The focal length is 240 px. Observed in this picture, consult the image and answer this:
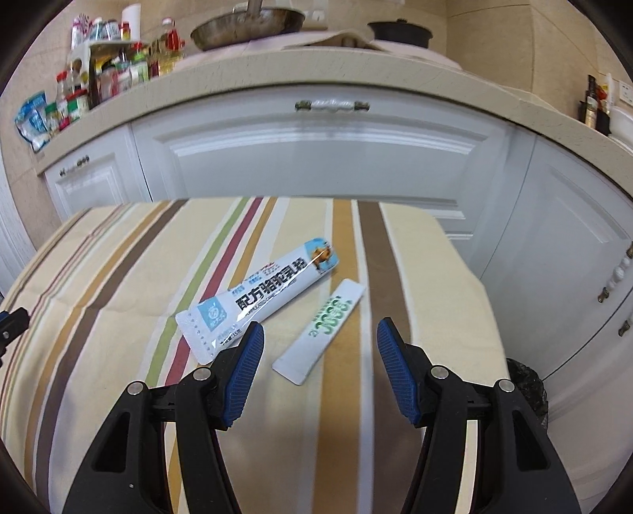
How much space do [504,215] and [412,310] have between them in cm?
48.2

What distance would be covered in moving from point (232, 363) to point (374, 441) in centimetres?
9.3

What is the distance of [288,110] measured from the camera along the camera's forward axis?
0.34m

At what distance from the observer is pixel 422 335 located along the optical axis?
16.1cm

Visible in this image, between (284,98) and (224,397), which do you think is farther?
(284,98)

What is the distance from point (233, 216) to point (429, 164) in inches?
14.82

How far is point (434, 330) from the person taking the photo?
0.16m

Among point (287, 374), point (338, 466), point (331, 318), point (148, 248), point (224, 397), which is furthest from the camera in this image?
point (148, 248)

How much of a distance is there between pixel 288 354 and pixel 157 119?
0.46 meters

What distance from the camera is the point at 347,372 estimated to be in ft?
0.47

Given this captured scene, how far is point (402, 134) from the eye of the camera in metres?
0.38

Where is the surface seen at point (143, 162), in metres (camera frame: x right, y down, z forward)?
(-0.357, -0.210, 0.364)

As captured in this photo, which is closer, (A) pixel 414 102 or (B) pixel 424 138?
(A) pixel 414 102

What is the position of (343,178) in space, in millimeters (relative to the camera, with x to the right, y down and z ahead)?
(43, -163, 433)

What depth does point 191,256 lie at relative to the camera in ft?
0.75

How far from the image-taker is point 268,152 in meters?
0.39

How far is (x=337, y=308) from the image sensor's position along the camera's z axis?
170 millimetres
